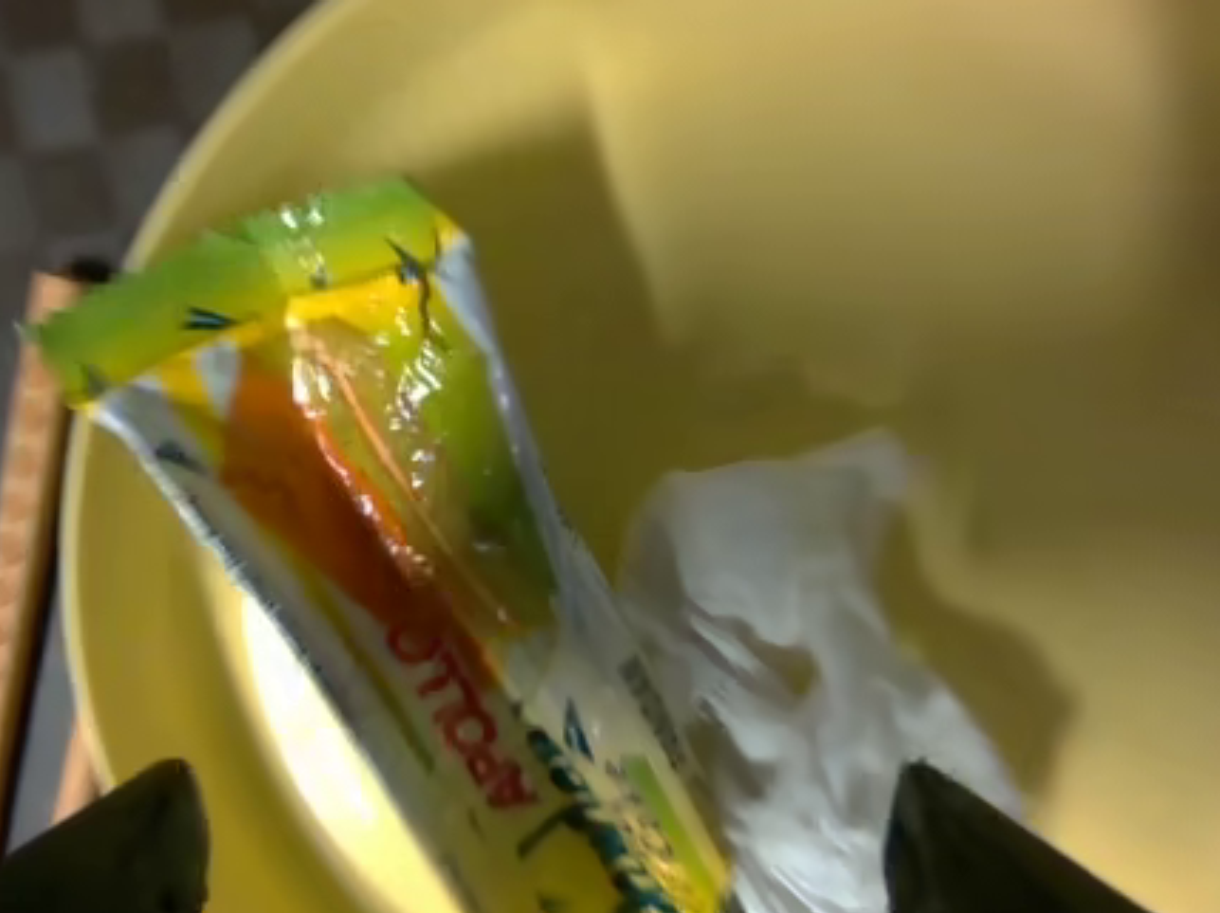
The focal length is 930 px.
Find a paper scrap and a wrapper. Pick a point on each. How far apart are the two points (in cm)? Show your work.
Paper scrap: at (800, 641), depth: about 11.1 cm
Wrapper: at (388, 541), depth: about 11.4 cm
Difference across the image: about 5.1 cm
Depth difference = 11.4 - 11.1 = 0.3 cm
Total distance = sqrt(difference across the image^2 + depth difference^2) = sqrt(5.1^2 + 0.3^2) = 5.1 cm
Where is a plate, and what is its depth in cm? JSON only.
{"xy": [914, 228], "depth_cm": 11.3}
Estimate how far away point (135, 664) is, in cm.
13.0
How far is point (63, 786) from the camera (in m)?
0.148
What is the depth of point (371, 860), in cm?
14.3
